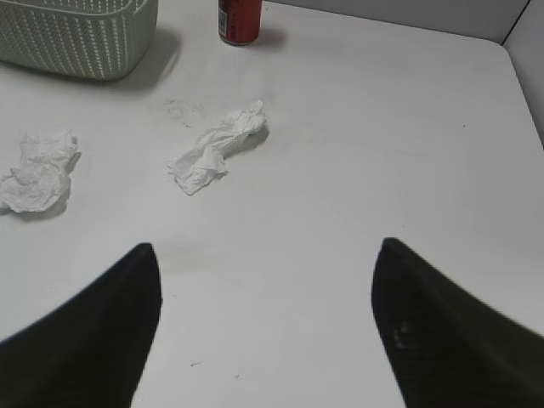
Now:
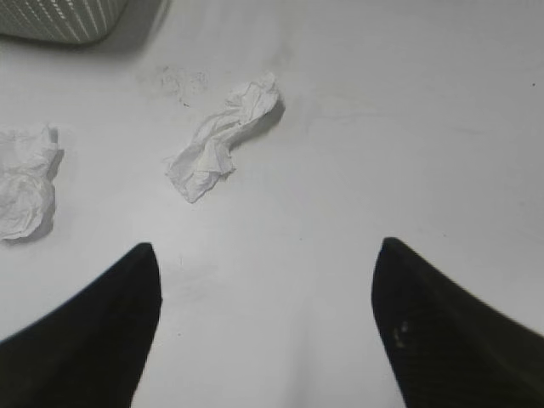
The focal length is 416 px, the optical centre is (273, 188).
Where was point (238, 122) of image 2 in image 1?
[231, 136]
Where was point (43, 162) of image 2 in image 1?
[65, 156]
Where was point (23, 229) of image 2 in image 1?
[40, 205]
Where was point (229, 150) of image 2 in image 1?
[223, 158]
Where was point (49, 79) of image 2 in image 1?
[74, 103]
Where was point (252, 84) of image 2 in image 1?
[243, 112]
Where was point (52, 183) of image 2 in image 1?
[68, 175]
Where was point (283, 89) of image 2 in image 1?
[268, 118]
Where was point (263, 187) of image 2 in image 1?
[251, 186]
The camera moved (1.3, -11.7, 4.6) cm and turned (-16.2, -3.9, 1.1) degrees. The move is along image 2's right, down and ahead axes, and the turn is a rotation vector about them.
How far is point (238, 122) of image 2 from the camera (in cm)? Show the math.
In image 1: (231, 136)
Lens distortion: small
Without the rotation = (231, 136) rotated by (16.2, 3.9, -1.1) degrees = (255, 10)
Shift in y = 10 − 122 = -112 px
Pixels from centre = 10 − 188 = -178 px
Depth = (focal length × move down − pixels from centre × move ahead) / shift = (416 × (-11.7) − (-178) × 4.6) / (-112) = (-4867.2 − (-818.8)) / (-112) = -4048.4 / (-112) = 36.1 cm
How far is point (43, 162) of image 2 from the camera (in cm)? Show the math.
In image 1: (65, 156)
Lens distortion: small
Without the rotation = (65, 156) rotated by (16.2, 3.9, -1.1) degrees = (86, 39)
Shift in y = 39 − 162 = -123 px
Pixels from centre = 39 − 188 = -149 px
Depth = (focal length × move down − pixels from centre × move ahead) / shift = (416 × (-11.7) − (-149) × 4.6) / (-123) = (-4867.2 − (-685.4)) / (-123) = -4181.8 / (-123) = 34.0 cm
